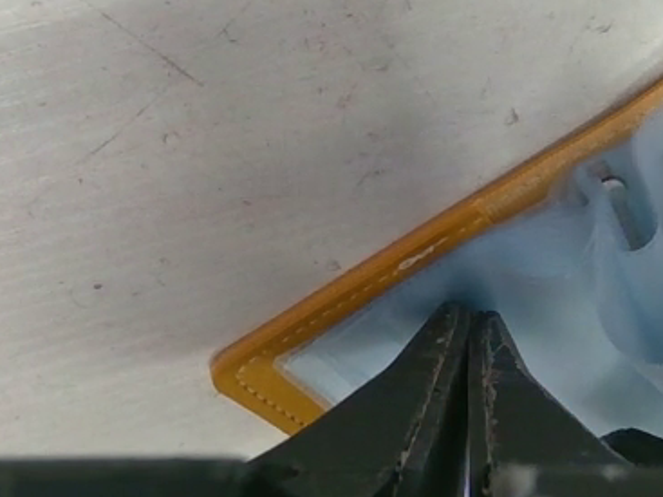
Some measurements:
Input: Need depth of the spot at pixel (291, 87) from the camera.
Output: It's roughly 11.3 centimeters from the lens.
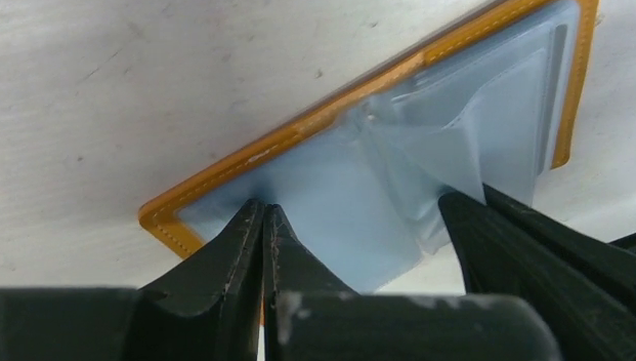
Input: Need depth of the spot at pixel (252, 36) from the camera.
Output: It's roughly 11.0 centimeters from the lens.
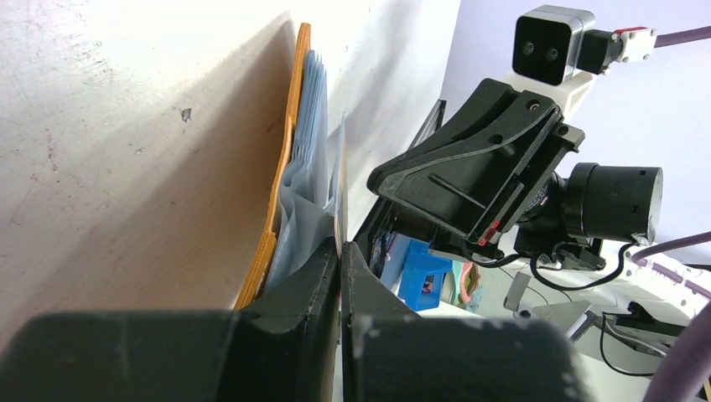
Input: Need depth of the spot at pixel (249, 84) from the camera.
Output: It's roughly 14.6 centimeters from the lens.
